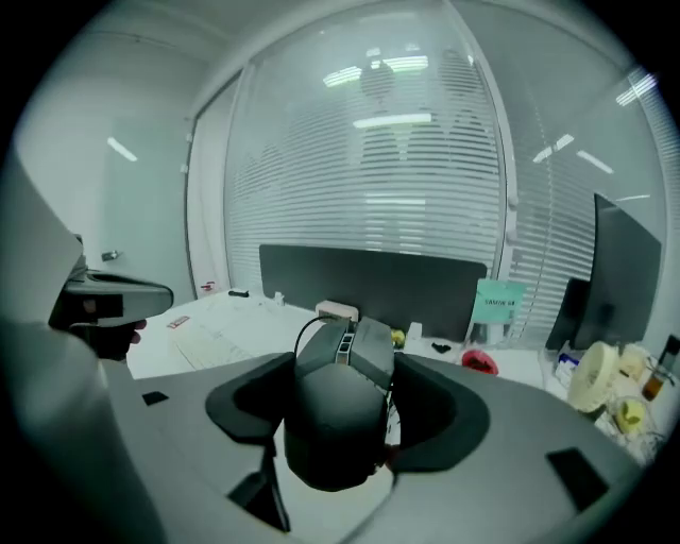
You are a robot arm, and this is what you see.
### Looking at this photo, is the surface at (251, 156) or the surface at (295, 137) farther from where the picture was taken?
surface at (251, 156)

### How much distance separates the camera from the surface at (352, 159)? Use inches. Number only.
19.2

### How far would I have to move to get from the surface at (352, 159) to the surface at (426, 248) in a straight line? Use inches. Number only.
15.2

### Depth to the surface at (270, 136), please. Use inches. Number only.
23.9

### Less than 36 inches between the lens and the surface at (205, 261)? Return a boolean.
False

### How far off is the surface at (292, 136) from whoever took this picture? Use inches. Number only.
22.1

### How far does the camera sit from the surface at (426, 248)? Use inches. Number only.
17.5

